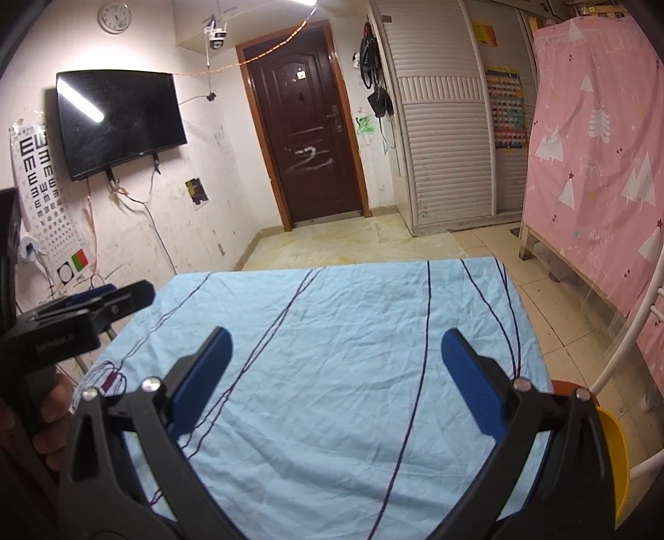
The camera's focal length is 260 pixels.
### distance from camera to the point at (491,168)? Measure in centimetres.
164.6

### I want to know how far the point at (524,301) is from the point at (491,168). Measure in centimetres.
110.7

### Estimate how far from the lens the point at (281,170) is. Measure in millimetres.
2366

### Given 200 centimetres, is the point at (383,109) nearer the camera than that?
Yes.

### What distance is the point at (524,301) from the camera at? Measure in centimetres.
111.4

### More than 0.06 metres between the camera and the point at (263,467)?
Yes.

